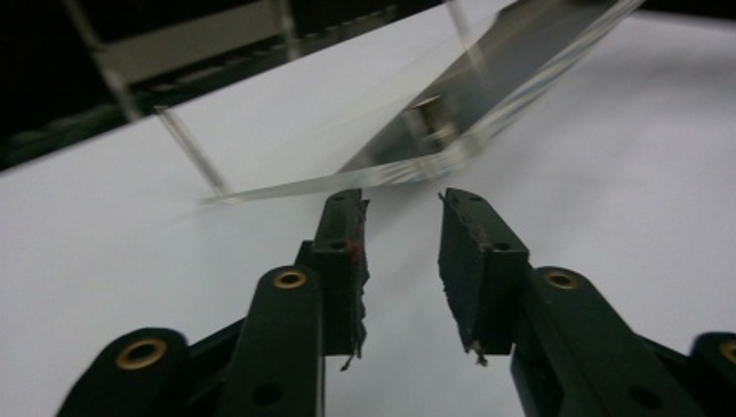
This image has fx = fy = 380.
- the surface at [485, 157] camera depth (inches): 11.1
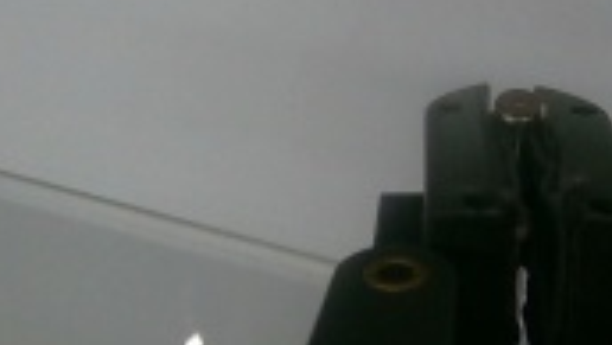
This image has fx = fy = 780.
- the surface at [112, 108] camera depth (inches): 7.5
